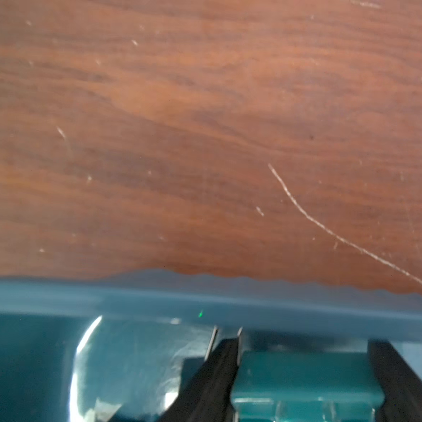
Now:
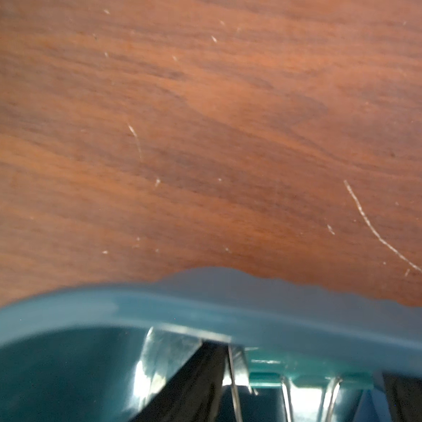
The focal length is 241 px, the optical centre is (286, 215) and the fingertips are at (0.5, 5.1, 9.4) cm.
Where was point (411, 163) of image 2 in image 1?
[330, 143]
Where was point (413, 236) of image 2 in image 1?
[338, 211]
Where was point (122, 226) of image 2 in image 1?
[57, 224]
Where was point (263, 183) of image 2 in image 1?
[191, 172]
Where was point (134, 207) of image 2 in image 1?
[68, 204]
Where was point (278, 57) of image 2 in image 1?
[197, 55]
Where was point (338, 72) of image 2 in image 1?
[254, 66]
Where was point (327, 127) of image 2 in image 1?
[248, 117]
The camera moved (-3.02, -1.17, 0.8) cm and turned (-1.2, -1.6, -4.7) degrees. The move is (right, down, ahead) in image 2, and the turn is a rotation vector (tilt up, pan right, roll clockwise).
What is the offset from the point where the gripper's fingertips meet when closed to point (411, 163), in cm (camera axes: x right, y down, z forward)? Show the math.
In image 1: (330, 143)
Lens distortion: small
With the camera's turn undone = (330, 143) rotated by (1.2, 1.6, 4.7) degrees = (343, 141)
Parallax in x = 343 - 411 = -68 px
Pixels from centre = 343 - 286 = 57 px
Depth = (focal length · move right - pixels from centre · move ahead) / parallax = (241 · (-3.02) - 57 · 0.8) / (-68) = (-727.82 - 45.6) / (-68) = -773.42 / (-68) = 11.4 cm
Right of the camera ≈ 5.9 cm
Down from the camera ≈ -2.3 cm
Offset = (right, down, depth) - fingertips = (5.9, -2.3, 11.4) - (0.5, 5.1, 9.4) = (5.4, -7.4, 2.0) cm
Between the fingers? no
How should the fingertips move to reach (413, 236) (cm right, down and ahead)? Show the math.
In image 1: (338, 211)
Lens distortion: small
With the camera's turn undone = (338, 211) rotated by (1.2, 1.6, 4.7) degrees = (345, 210)
Parallax in x = 345 - 413 = -68 px
Pixels from centre = 345 - 286 = 59 px
Depth = (focal length · move right - pixels from centre · move ahead) / parallax = (241 · (-3.02) - 59 · 0.8) / (-68) = (-727.82 - 47.2) / (-68) = -775.02 / (-68) = 11.4 cm
Right of the camera = (x - centre x) · depth / focal length = (413 - 286) · 11.4 / 241 = 6.0 cm
Down from the camera = (y - centre y) · depth / focal length = (236 - 215) · 11.4 / 241 = 1.0 cm
Offset = (right, down, depth) - fingertips = (6.0, 1.0, 11.4) - (0.5, 5.1, 9.4) = (5.5, -4.1, 2.0) cm
Between the fingers? no
